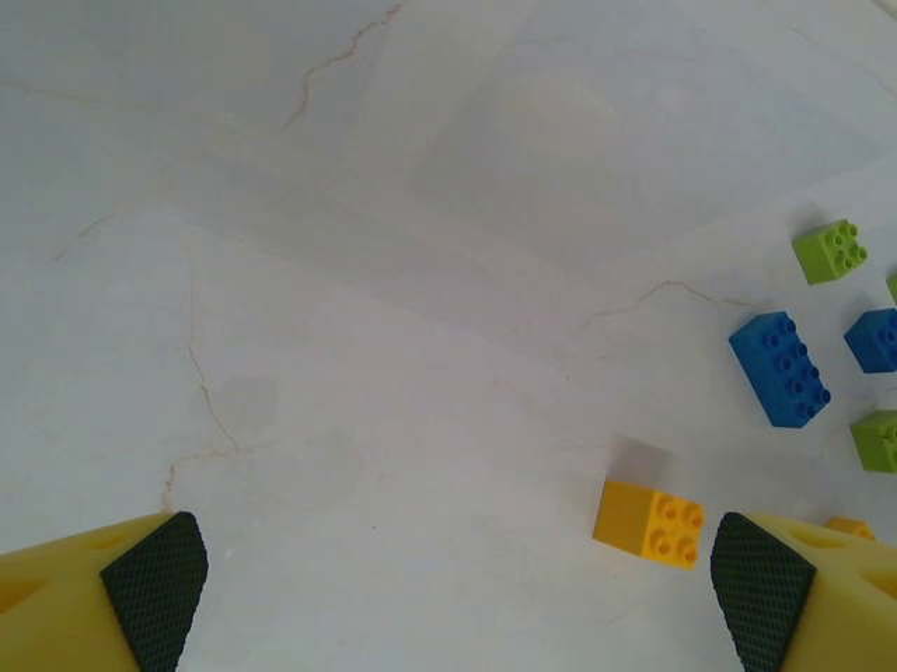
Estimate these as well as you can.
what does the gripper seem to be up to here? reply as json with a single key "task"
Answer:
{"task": "picking up toy bricks"}
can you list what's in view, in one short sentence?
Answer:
there are some green, blue and yellow-orange toy bricks on a pale marbled surface, plus two yellow gripper fingers with dark pads.
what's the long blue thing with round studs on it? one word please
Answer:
brick
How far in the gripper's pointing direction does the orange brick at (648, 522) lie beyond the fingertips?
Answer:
0.122m ahead.
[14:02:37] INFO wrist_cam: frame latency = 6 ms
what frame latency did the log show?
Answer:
the log showed a frame latency of 6 ms.
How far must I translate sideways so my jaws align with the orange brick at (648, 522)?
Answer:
It's 0.089m right.
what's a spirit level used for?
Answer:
checking if a surface is level
